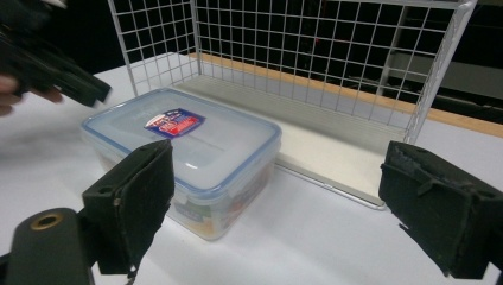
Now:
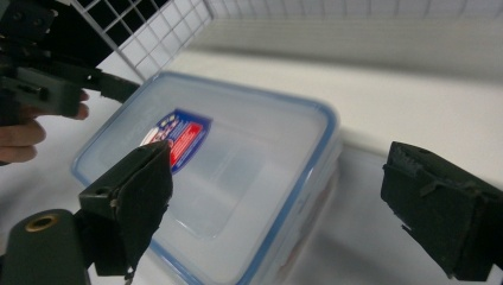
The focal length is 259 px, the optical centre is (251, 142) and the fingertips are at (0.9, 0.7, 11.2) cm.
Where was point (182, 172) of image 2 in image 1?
[183, 138]
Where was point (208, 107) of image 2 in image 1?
[203, 112]
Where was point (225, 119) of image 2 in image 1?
[214, 119]
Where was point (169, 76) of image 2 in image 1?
[172, 92]
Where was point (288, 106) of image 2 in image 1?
[254, 121]
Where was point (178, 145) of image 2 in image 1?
[181, 125]
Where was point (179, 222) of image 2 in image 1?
[177, 161]
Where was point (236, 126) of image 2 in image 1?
[221, 124]
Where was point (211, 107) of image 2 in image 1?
[205, 112]
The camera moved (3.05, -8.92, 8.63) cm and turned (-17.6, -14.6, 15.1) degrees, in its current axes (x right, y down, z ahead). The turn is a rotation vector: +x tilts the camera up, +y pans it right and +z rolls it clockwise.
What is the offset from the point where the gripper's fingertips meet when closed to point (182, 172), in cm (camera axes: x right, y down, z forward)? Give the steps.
In image 1: (183, 138)
Lens distortion: small
Without the rotation = (183, 138) rotated by (17.6, 14.6, -15.1) degrees = (239, 67)
Shift in y = 67 − 172 = -105 px
Pixels from centre = 67 − 142 = -75 px
Depth = (focal length × move down − pixels from centre × move ahead) ÷ shift = (259 × (-8.92) − (-75) × 8.63) ÷ (-105) = (-2310.28 − (-647.25)) ÷ (-105) = -1663.03 ÷ (-105) = 15.8 cm
Right of the camera = (x − centre x) × depth ÷ focal length = (182 − 251) × 15.8 ÷ 259 = -4.2 cm
Down from the camera = (y − centre y) × depth ÷ focal length = (172 − 142) × 15.8 ÷ 259 = 1.8 cm
Offset = (right, down, depth) − fingertips = (-4.2, 1.8, 15.8) − (0.9, 0.7, 11.2) = (-5.1, 1.1, 4.6) cm
Between the fingers? no
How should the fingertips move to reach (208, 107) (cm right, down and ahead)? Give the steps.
In image 1: (203, 112)
Lens distortion: small
Without the rotation = (203, 112) rotated by (17.6, 14.6, -15.1) degrees = (251, 34)
Shift in y = 34 − 107 = -73 px
Pixels from centre = 34 − 142 = -108 px
Depth = (focal length × move down − pixels from centre × move ahead) ÷ shift = (259 × (-8.92) − (-108) × 8.63) ÷ (-73) = (-2310.28 − (-932.04)) ÷ (-73) = -1378.24 ÷ (-73) = 18.9 cm
Right of the camera = (x − centre x) × depth ÷ focal length = (208 − 251) × 18.9 ÷ 259 = -3.1 cm
Down from the camera = (y − centre y) × depth ÷ focal length = (107 − 142) × 18.9 ÷ 259 = -2.6 cm
Offset = (right, down, depth) − fingertips = (-3.1, -2.6, 18.9) − (0.9, 0.7, 11.2) = (-4.0, -3.3, 7.7) cm
Between the fingers? no
